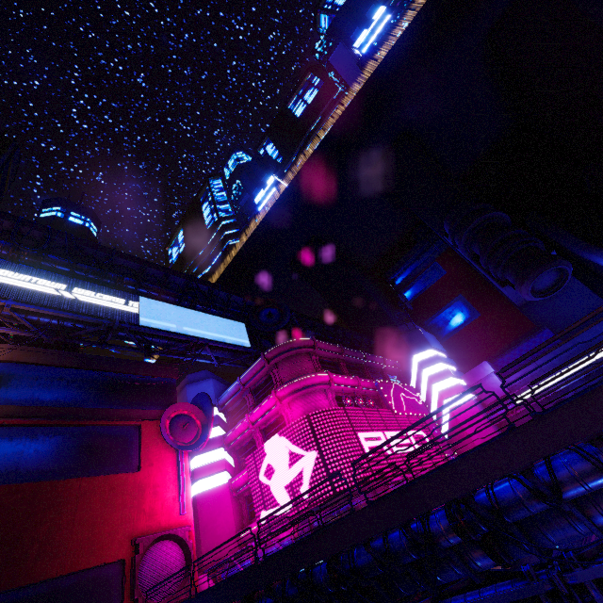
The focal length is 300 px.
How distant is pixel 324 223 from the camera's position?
62594 mm

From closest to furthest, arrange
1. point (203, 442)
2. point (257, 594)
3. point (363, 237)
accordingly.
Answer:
point (257, 594)
point (203, 442)
point (363, 237)

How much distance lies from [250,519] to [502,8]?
7564cm

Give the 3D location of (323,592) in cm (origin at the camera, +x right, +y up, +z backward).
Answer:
(77, -1006, -1044)

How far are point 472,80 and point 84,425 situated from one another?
232 ft

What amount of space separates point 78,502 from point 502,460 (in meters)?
23.5

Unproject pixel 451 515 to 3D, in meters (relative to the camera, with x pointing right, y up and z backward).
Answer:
(4.15, -5.92, -8.32)

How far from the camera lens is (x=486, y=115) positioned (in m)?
56.8

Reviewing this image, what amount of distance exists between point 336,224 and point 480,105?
3294 centimetres

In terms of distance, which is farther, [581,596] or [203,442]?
[203,442]

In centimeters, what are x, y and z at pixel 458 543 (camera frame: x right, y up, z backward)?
(434, -668, -834)

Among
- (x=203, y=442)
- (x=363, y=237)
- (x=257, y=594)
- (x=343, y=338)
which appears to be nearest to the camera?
(x=257, y=594)

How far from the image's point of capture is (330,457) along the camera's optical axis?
2384 cm

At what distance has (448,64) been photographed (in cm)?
4825

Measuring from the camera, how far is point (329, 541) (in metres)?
9.49

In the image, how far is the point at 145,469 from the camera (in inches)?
877

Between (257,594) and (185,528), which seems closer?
(257,594)

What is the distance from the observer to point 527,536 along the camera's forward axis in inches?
313

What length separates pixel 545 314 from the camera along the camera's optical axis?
45594 millimetres

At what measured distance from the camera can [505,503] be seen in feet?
24.8

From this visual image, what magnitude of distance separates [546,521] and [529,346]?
45.7m

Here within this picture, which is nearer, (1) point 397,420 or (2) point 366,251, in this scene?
(1) point 397,420

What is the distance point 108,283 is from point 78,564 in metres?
22.3
